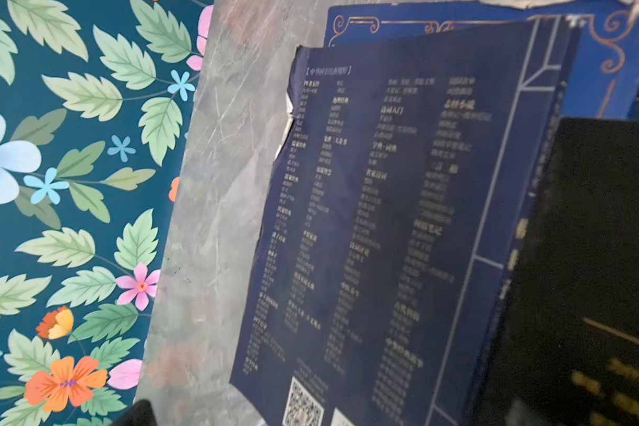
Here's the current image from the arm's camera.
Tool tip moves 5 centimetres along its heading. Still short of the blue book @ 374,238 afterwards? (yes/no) yes
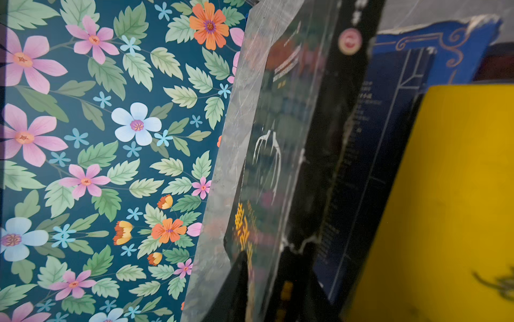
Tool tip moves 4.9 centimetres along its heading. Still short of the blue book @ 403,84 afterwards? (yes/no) no
